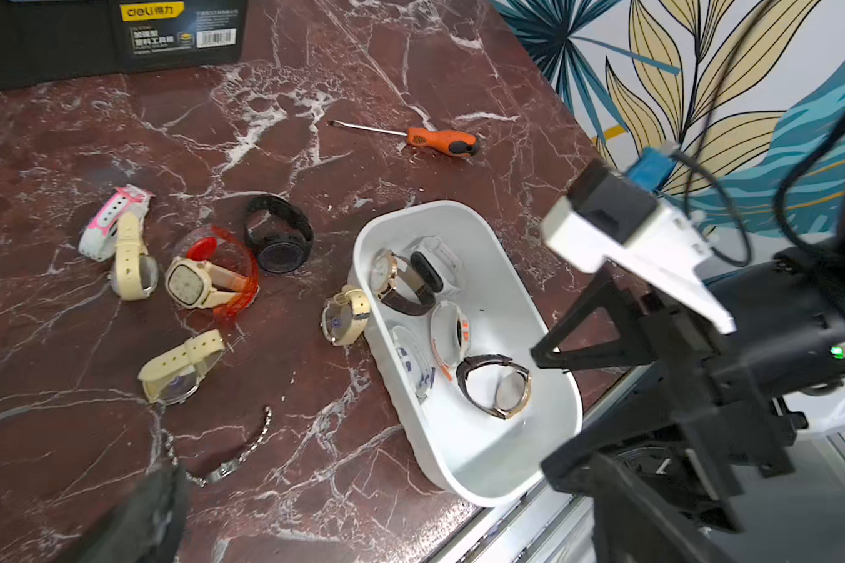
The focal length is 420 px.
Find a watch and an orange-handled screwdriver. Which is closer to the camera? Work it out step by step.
Watch: at (390, 266), depth ≈ 40.6 cm
Orange-handled screwdriver: at (457, 144), depth ≈ 54.3 cm
Compare the depths: 40.6 < 54.3
Answer: watch
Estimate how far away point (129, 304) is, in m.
0.345
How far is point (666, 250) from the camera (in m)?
0.200
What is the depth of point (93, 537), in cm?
7.0
